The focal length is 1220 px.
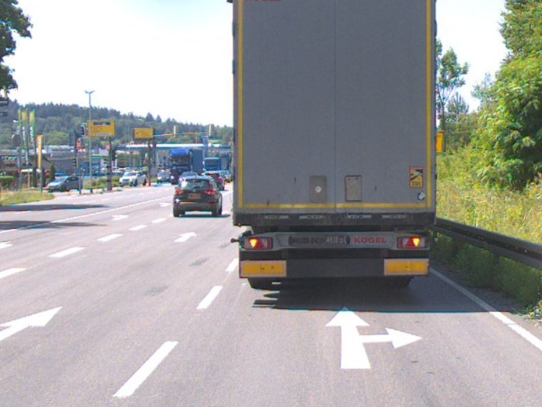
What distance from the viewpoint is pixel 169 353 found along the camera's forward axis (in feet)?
36.7

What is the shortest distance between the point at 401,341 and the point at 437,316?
297 centimetres

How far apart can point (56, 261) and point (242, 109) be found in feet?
30.0

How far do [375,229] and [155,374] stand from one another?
8.08 m

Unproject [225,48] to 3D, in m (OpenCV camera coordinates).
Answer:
(-0.55, -1.81, 15.05)

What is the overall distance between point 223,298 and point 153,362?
5.57 m

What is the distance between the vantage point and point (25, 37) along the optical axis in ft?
213

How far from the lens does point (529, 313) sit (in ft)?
46.5

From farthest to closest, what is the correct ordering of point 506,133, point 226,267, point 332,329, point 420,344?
point 506,133
point 226,267
point 332,329
point 420,344

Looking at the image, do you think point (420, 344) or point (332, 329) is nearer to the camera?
point (420, 344)

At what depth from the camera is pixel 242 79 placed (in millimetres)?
15071

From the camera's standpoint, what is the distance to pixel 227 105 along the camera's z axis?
14896 millimetres

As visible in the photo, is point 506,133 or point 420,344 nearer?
point 420,344

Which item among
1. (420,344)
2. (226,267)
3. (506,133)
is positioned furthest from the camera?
(506,133)

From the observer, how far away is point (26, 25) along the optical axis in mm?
65480

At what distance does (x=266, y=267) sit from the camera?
1520cm

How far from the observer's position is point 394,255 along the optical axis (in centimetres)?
1562

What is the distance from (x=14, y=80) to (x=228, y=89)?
56255 millimetres

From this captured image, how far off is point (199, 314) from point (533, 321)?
3.90 m

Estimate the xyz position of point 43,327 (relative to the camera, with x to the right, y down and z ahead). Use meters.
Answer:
(-2.42, 1.26, 13.33)

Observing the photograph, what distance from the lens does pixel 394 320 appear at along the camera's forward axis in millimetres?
13427

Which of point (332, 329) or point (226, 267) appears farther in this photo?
point (226, 267)

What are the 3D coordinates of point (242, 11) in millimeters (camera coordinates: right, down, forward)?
(-339, -2253, 15040)
